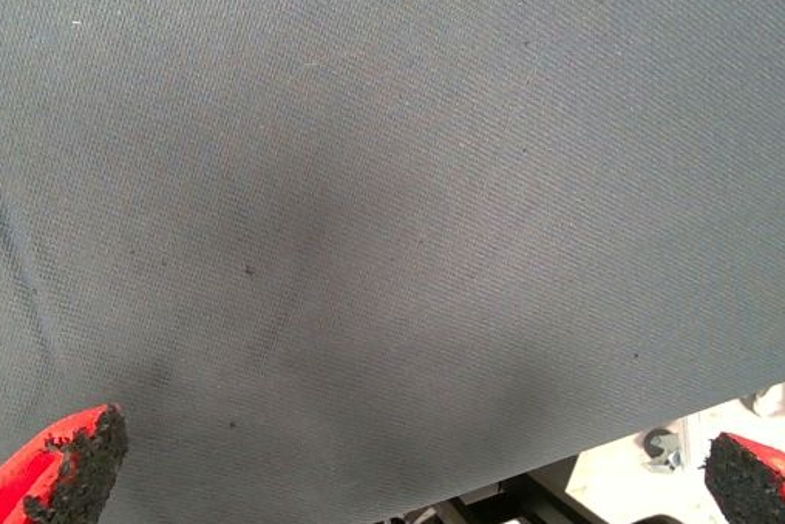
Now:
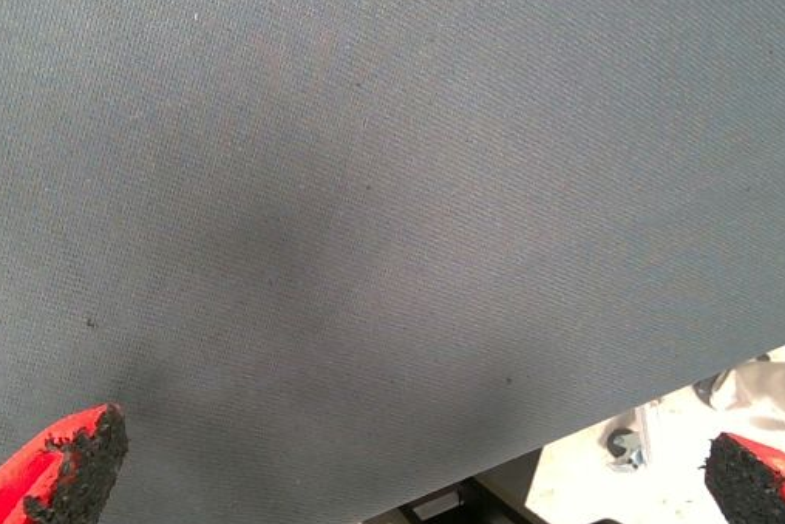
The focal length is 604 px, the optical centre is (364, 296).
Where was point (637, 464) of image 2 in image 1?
[674, 465]
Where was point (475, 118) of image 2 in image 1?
[632, 86]
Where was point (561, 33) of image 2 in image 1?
[727, 1]
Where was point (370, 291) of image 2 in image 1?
[512, 257]
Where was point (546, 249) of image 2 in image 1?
[685, 225]
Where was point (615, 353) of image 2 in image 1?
[740, 336]
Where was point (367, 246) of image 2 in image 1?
[515, 211]
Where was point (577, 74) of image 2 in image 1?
[737, 46]
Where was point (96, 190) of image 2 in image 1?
[267, 140]
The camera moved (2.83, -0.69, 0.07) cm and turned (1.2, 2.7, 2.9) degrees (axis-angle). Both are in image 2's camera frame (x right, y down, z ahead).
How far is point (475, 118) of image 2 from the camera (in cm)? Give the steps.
Same point in image 1: (632, 86)
Lens distortion: small
With the camera's turn undone = (632, 86) rotated by (-1.2, -2.7, -2.9) degrees = (587, 92)
Disparity in x = 587 − 475 = 112 px
Pixels from centre = 587 − 364 = 223 px
Depth = (focal length × move right − pixels from centre × move ahead) ÷ disparity = (604 × 2.83 − 223 × 0.07) ÷ 112 = (1709.32 − 15.61) ÷ 112 = 1693.71 ÷ 112 = 15.1 cm
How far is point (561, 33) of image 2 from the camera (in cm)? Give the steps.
Same point in image 1: (727, 1)
Lens distortion: small
With the camera's turn undone = (727, 1) rotated by (-1.2, -2.7, -2.9) degrees = (672, 7)
Disparity in x = 672 − 561 = 111 px
Pixels from centre = 672 − 364 = 308 px
Depth = (focal length × move right − pixels from centre × move ahead) ÷ disparity = (604 × 2.83 − 308 × 0.07) ÷ 111 = (1709.32 − 21.56) ÷ 111 = 1687.76 ÷ 111 = 15.2 cm
